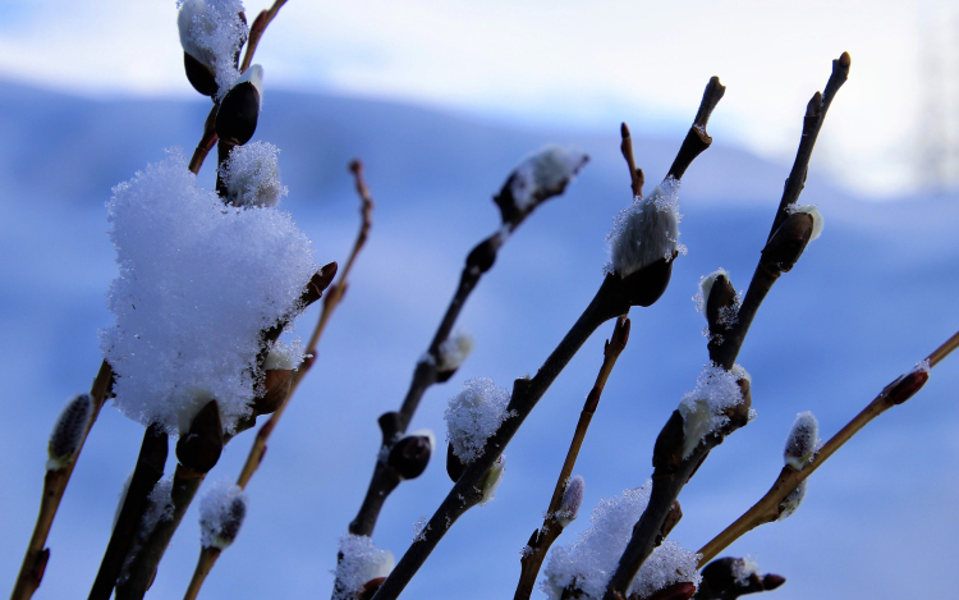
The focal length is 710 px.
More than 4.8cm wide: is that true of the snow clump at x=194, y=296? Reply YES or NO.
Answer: NO
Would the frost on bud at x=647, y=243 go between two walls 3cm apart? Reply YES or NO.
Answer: YES
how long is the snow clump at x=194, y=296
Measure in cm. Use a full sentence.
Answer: From one end to the other, the snow clump at x=194, y=296 is roughly 4.6cm.
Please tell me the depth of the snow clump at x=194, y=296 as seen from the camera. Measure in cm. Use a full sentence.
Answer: The snow clump at x=194, y=296 has a depth from the camera of 11.9cm.
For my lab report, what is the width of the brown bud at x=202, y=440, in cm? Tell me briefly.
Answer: The brown bud at x=202, y=440 is roughly 0.6cm across.
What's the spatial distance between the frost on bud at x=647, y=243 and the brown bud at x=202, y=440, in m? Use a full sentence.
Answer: The distance separating the frost on bud at x=647, y=243 and the brown bud at x=202, y=440 is roughly 0.075m.
